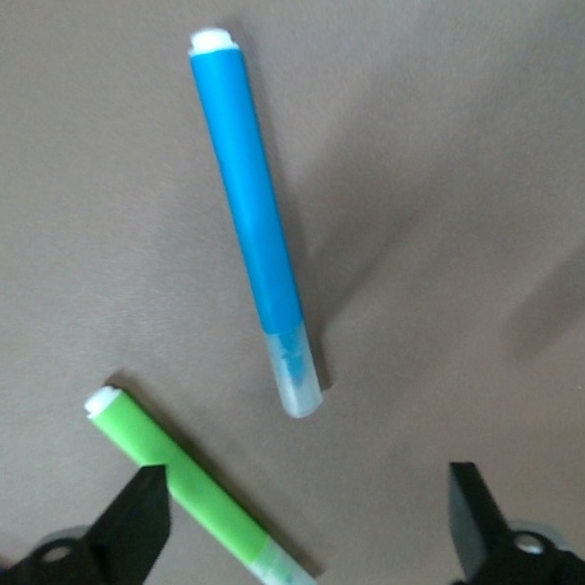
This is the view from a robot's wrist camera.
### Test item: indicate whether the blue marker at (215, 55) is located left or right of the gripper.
left

